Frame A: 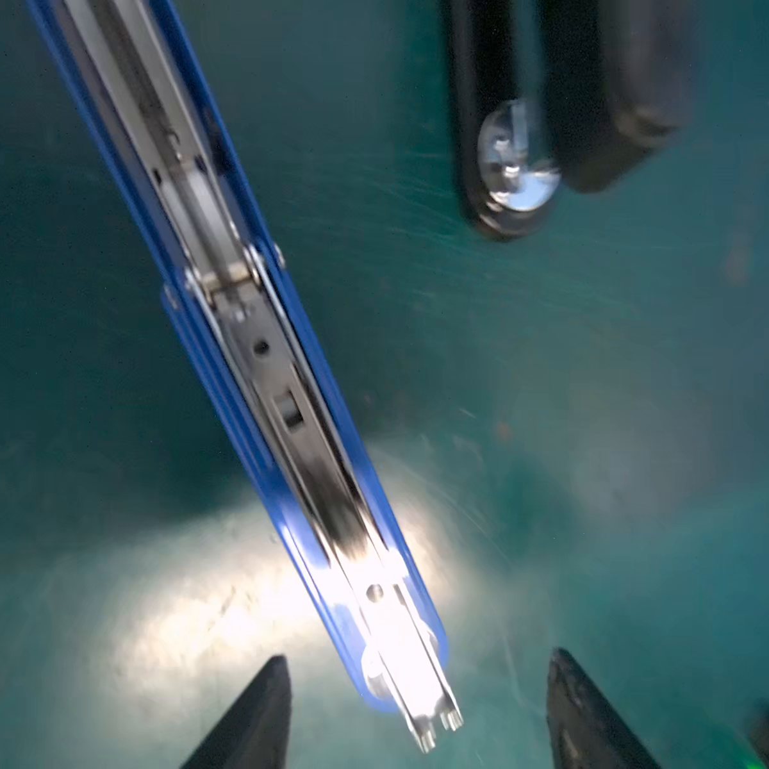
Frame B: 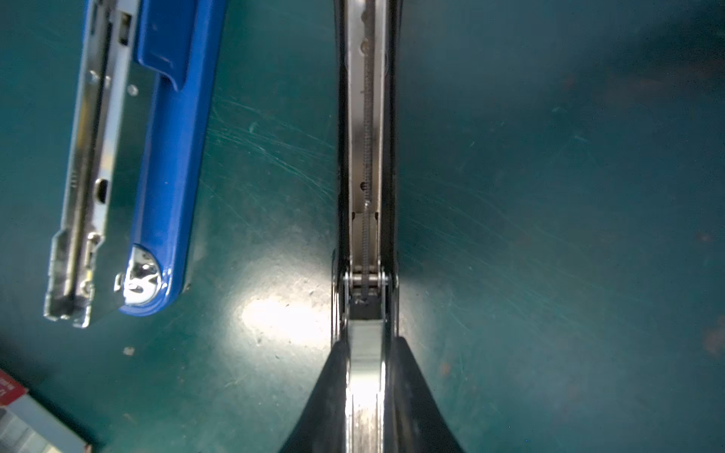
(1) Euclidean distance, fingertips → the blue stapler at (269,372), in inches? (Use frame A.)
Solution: 2.7 inches.
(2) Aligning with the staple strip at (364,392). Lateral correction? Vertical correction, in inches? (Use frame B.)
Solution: 0.0 inches right, 0.3 inches down.
